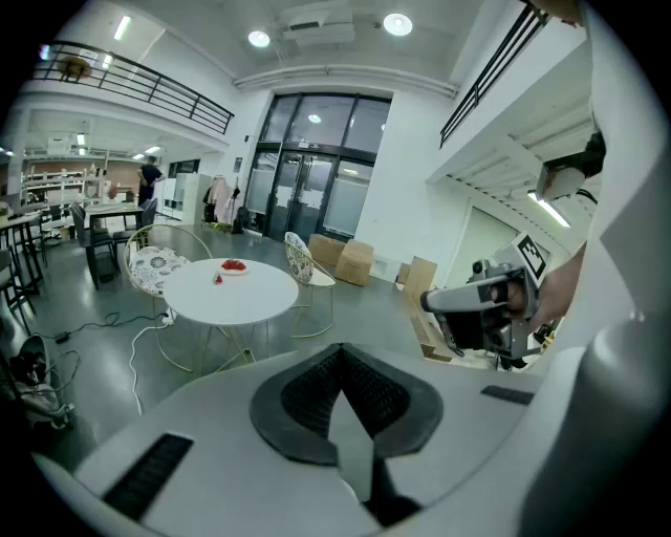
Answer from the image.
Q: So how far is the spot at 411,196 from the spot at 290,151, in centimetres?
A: 337.4 cm.
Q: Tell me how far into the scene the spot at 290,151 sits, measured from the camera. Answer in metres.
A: 3.700 m.
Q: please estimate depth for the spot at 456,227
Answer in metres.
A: 3.131 m.
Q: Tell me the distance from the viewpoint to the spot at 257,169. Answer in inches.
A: 156.0 in.
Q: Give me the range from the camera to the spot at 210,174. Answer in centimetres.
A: 384.6 cm.
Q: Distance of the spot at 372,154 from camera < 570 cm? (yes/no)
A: Yes.
